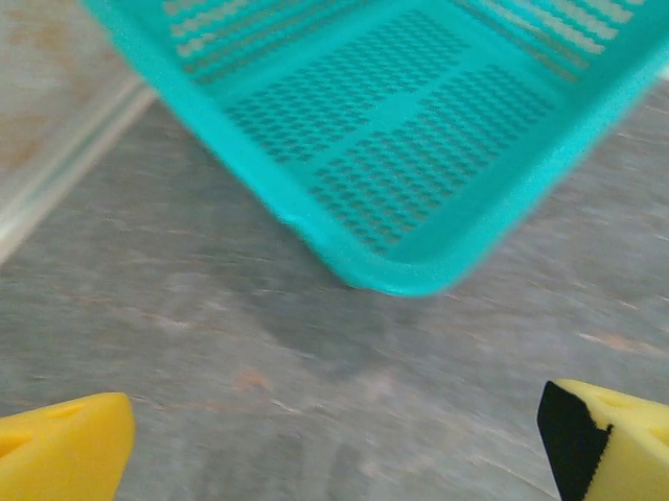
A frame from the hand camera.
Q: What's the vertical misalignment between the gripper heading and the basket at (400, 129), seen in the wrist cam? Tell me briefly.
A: The basket is 16 millimetres up.
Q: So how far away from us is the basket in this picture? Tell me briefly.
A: Its depth is about 333 millimetres.
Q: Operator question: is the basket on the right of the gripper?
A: yes
